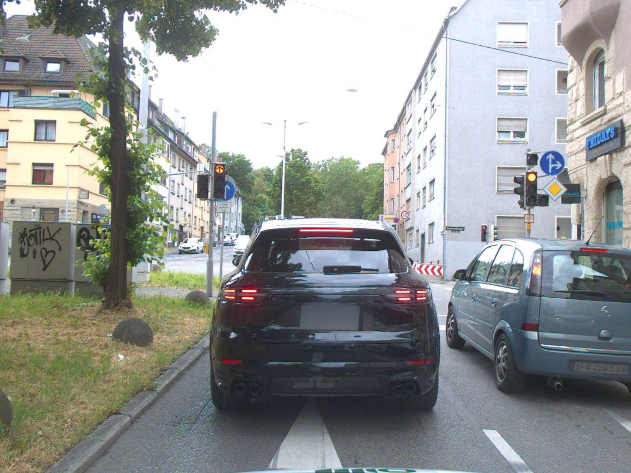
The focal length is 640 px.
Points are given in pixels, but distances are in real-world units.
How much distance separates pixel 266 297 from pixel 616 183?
13609mm

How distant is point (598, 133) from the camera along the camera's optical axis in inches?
619

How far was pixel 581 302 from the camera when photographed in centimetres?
612

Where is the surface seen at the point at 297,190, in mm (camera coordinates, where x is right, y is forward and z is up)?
(-1692, 62380, 4265)

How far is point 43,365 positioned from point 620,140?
43.8 feet

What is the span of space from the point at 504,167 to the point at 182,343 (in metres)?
31.0

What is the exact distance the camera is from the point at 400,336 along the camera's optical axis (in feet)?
16.5

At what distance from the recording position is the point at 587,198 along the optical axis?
54.8 feet

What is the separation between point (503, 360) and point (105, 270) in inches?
248

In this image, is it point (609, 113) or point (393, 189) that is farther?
point (393, 189)

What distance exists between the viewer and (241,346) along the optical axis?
4.98m

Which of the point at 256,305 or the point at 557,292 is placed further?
the point at 557,292

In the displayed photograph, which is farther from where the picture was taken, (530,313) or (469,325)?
(469,325)

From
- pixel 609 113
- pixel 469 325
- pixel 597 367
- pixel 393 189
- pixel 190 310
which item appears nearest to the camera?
pixel 597 367

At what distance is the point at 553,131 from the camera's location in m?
36.0

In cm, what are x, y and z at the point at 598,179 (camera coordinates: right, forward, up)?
(718, 1598, 139)

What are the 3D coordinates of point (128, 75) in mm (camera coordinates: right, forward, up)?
(-2936, 10069, 2414)

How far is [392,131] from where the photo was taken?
213ft

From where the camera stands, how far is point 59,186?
46.5m

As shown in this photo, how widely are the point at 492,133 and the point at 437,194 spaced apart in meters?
5.29

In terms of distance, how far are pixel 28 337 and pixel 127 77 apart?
434 cm

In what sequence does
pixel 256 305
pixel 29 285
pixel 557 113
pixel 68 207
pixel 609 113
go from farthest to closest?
pixel 68 207 > pixel 557 113 > pixel 609 113 > pixel 29 285 > pixel 256 305

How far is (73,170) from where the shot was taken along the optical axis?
153 feet
